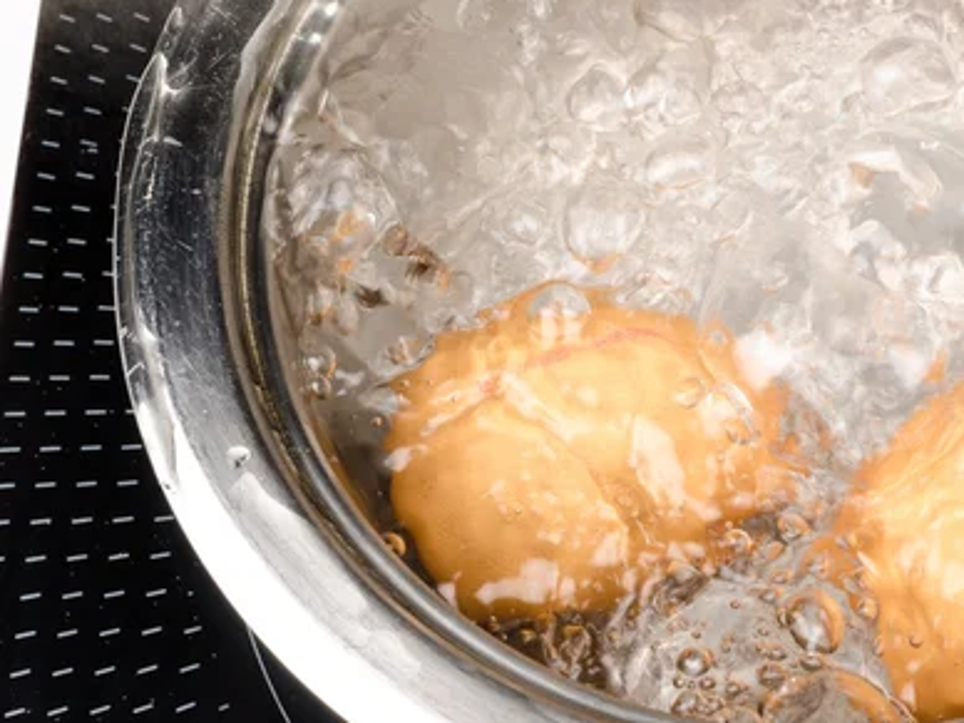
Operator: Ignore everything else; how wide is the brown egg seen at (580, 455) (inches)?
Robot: It measures about 1.7in.
